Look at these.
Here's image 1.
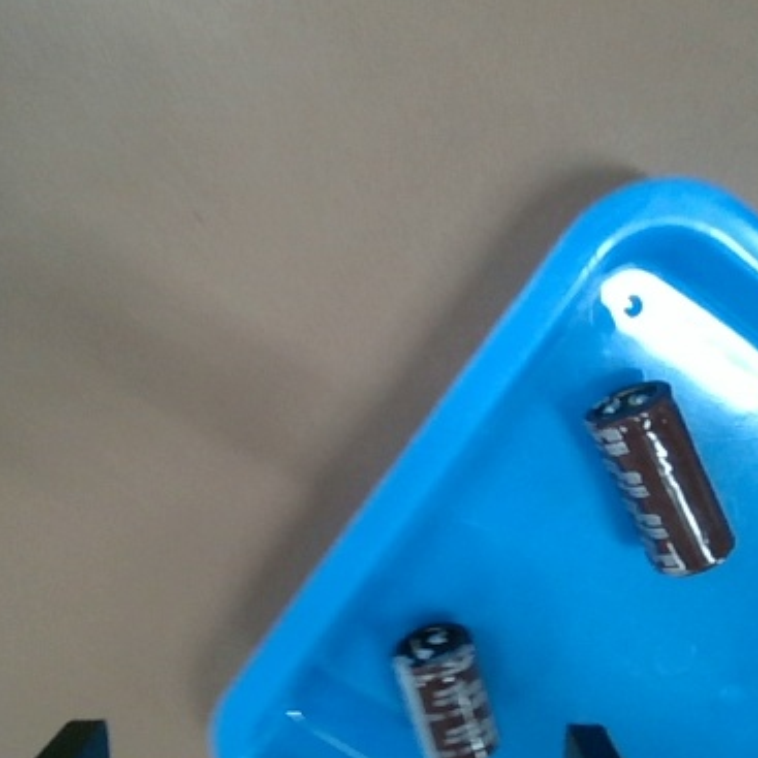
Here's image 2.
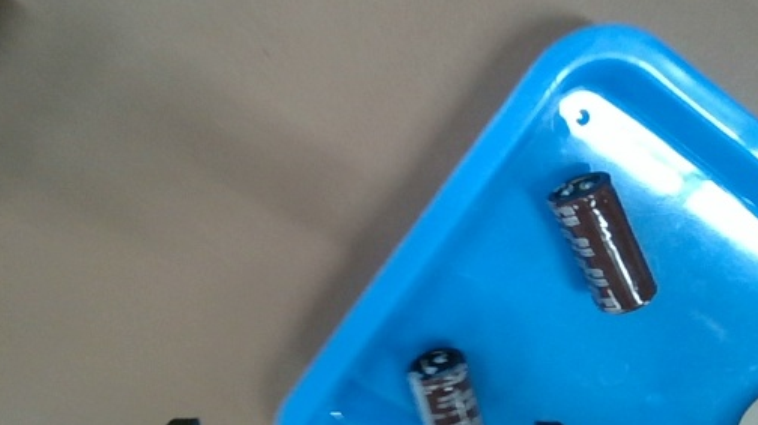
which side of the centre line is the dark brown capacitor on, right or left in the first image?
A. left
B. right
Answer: B. right
